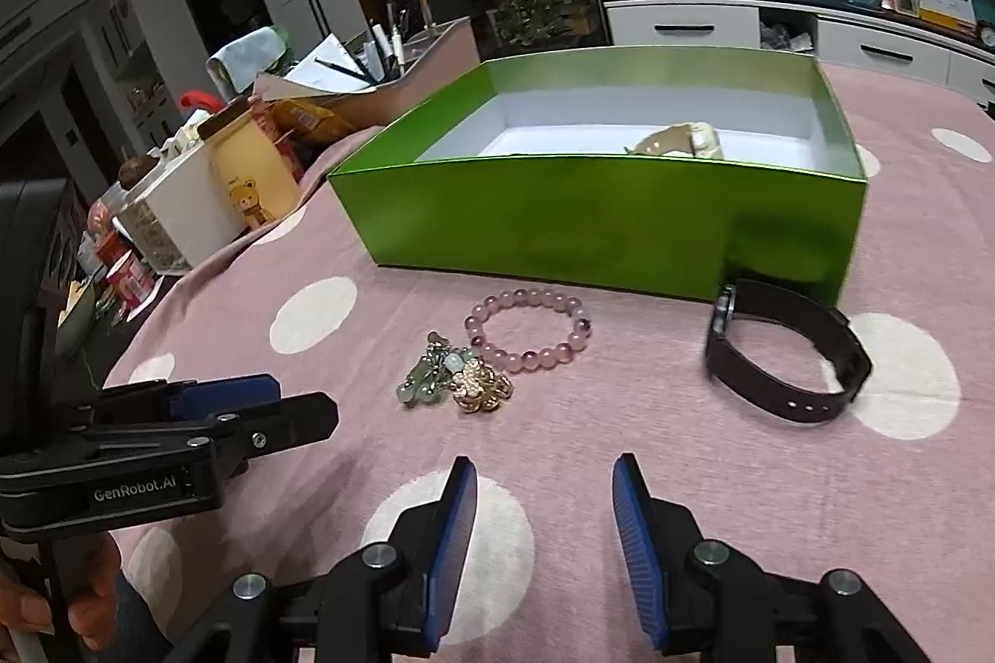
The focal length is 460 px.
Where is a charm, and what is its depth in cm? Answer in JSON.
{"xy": [478, 388], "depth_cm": 18.7}
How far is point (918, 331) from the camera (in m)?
0.16
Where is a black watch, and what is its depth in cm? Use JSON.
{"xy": [835, 344], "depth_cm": 16.2}
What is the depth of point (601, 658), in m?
0.12
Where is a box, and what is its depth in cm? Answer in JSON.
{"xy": [510, 174], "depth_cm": 18.7}
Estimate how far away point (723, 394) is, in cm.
17.1
